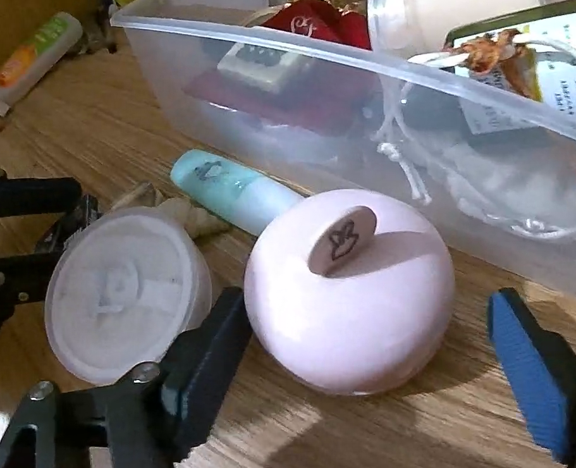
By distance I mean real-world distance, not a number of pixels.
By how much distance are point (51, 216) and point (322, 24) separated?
0.172 m

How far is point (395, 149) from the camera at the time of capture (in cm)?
11.1

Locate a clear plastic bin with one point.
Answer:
[375,61]

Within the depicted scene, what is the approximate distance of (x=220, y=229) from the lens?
6.27 inches

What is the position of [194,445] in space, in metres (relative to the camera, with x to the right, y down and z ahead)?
(-0.022, 0.044, 0.073)

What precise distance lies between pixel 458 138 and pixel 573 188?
33mm

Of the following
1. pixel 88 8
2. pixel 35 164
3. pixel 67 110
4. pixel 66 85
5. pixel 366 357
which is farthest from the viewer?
pixel 88 8

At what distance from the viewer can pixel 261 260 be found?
10.5 centimetres

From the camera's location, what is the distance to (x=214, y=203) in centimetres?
15.6

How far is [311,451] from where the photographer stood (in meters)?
0.109

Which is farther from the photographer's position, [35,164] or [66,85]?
[66,85]

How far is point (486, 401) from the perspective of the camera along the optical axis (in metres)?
0.104

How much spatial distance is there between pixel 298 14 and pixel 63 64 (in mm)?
272

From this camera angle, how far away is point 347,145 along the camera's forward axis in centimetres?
12.5

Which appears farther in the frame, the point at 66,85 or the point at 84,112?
the point at 66,85

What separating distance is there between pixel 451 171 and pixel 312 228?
43 millimetres

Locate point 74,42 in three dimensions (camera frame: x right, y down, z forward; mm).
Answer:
(-215, -170, 301)

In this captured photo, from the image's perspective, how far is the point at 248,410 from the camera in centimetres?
12.0

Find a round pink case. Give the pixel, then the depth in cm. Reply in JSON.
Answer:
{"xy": [349, 288], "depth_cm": 9.3}
